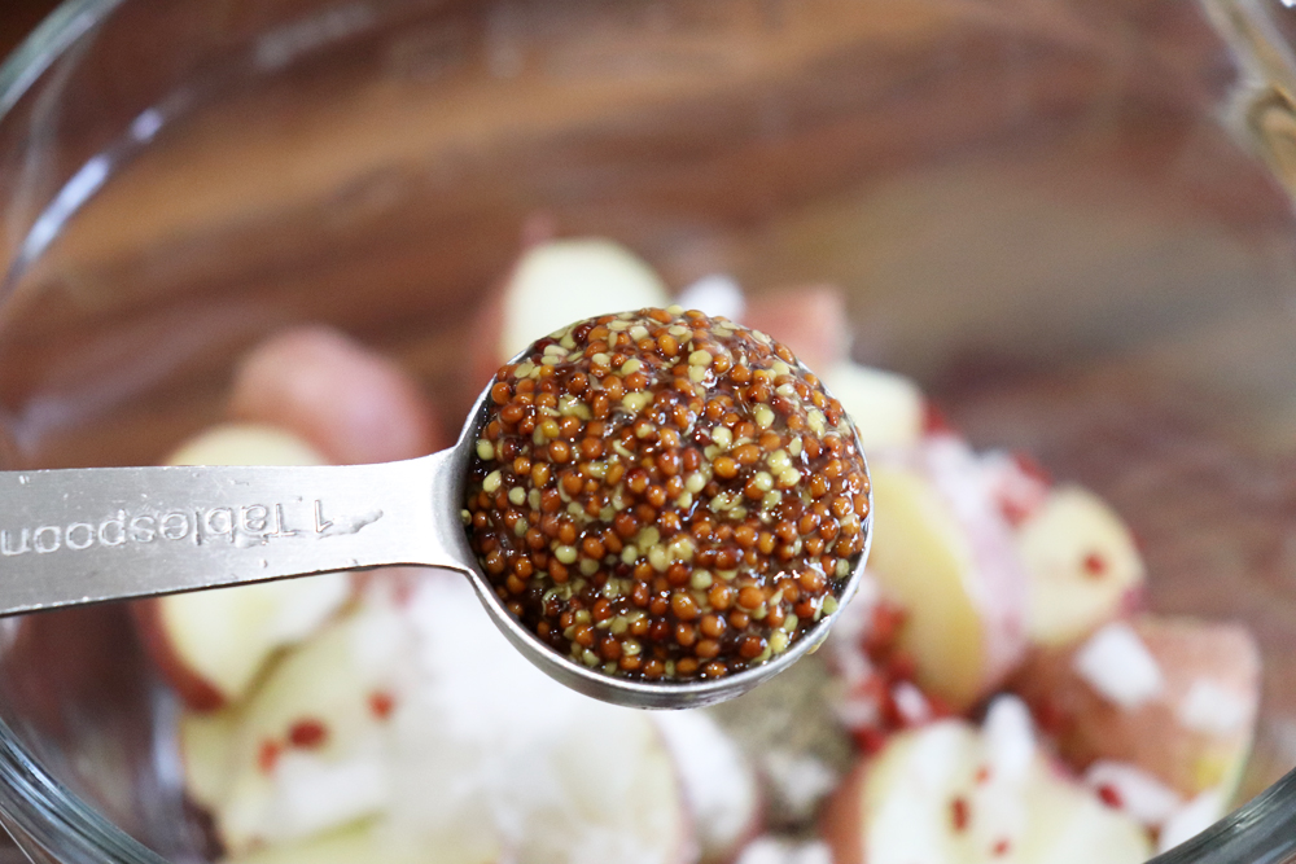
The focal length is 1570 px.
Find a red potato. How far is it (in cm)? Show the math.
Location: (236, 615)
Opposite edges: (210, 709), (270, 426)
Apparent span = sqrt((270 - 210)^2 + (709 - 426)^2) = 289 px
Physical span ≈ 4.3 cm
Depth = focal length * physical span / apparent span = 1570 * 4.3 / 289 = 23.4 cm
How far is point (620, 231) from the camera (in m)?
0.28
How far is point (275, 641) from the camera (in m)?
0.24
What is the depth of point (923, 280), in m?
0.28
